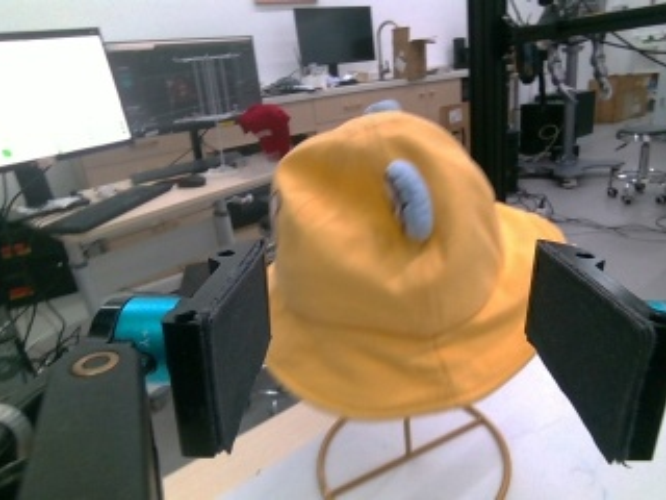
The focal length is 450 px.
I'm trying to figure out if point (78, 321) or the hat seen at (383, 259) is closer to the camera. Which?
The hat seen at (383, 259).
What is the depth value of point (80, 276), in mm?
1582 millimetres.
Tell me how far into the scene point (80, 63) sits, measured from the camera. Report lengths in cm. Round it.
143 centimetres.
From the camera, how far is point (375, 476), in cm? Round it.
37 centimetres.
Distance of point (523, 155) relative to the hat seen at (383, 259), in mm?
3775 millimetres.
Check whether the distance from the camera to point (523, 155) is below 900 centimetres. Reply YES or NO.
YES.
